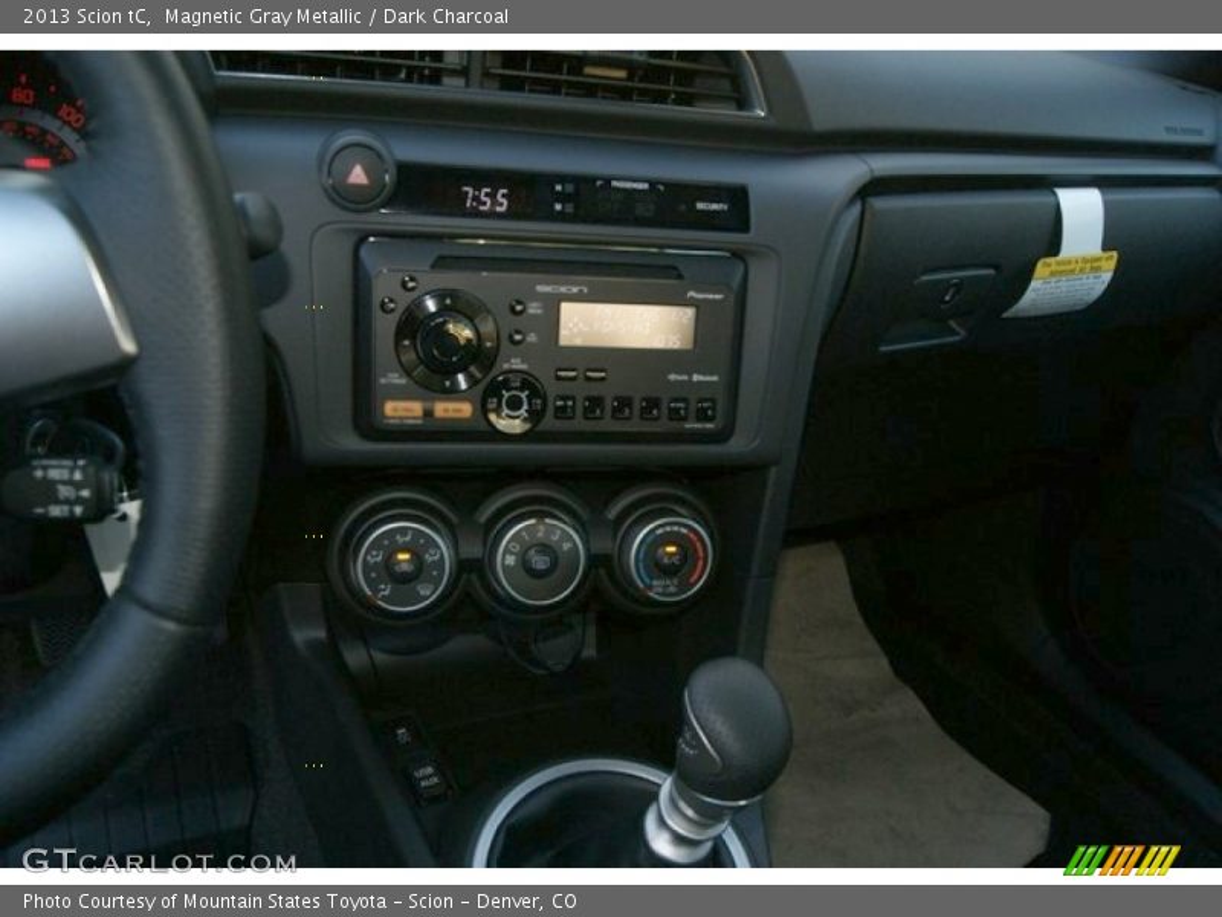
(1) Can you tell how far the silver shifter trim @ (575, 771) is from the camera? A rough figure will do.
Solution: about 1023 mm
(2) Can you tell how far the car stereo head unit @ (544, 343) is from the camera? A rough figure will do.
Solution: about 948 mm
(3) Can you tell how far the dashboard vent louver @ (527, 74) is from the camera? A rough figure will do.
Solution: about 921 mm
(4) Can you tell how far the floor mat @ (874, 748) is from the camera? A rough figure will do.
Solution: about 1443 mm
(5) Can you tell how far the gear shift lever @ (718, 758) is from the camera? A rough figure will do.
Solution: about 822 mm
